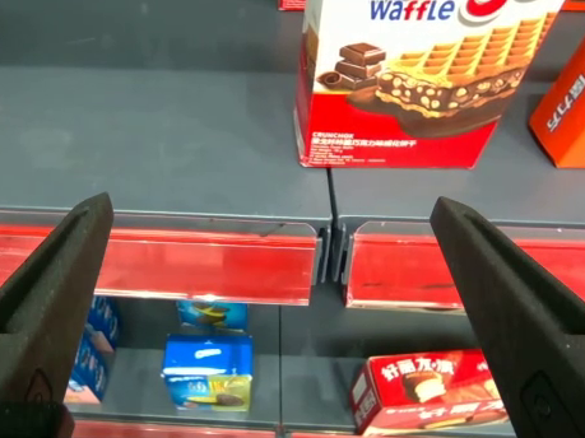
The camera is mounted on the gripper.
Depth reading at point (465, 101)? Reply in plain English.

The camera sees point (465, 101) at a depth of 202 mm.

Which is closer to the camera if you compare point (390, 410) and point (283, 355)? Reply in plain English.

Between point (390, 410) and point (283, 355), the one closer to the camera is point (390, 410).

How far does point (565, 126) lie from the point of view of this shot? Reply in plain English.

Seen from the camera, point (565, 126) lies at a depth of 234 mm.

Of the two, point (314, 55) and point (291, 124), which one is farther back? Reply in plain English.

For point (314, 55) versus point (291, 124), the deeper object is point (291, 124).

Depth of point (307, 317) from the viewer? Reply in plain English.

The camera's distance to point (307, 317) comes out to 606 mm.

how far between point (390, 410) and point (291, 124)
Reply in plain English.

The actual distance between point (390, 410) and point (291, 124) is close to 331 mm.

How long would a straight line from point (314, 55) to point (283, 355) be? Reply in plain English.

The 3D distance between point (314, 55) and point (283, 355) comes to 463 mm.

